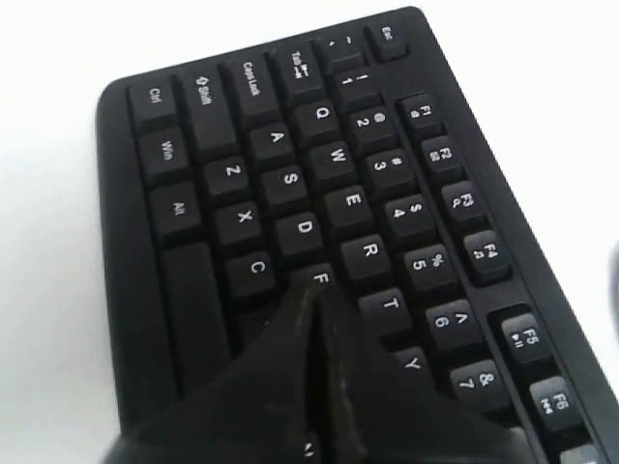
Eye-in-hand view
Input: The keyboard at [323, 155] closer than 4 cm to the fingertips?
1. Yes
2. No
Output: 2
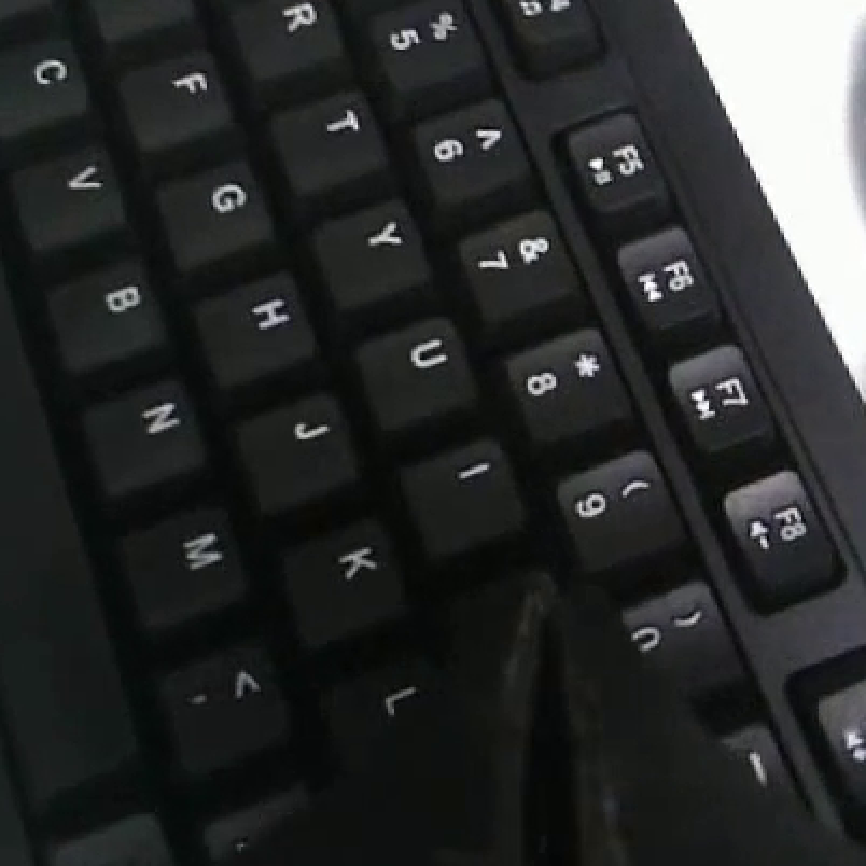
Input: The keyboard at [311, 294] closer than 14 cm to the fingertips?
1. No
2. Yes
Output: 2
